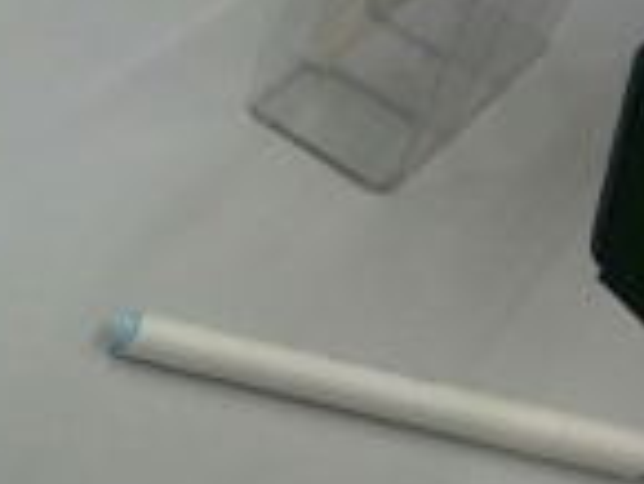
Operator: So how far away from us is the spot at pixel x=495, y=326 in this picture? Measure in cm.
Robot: 30.6 cm.
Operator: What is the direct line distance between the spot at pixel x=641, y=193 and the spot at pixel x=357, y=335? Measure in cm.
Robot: 20.5 cm.
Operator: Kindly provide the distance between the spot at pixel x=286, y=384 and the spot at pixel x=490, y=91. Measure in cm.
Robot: 15.0 cm.
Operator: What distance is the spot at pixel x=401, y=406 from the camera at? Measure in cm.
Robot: 27.0 cm.
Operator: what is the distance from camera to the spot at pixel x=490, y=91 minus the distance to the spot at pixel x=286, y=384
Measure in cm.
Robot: 9.6 cm.
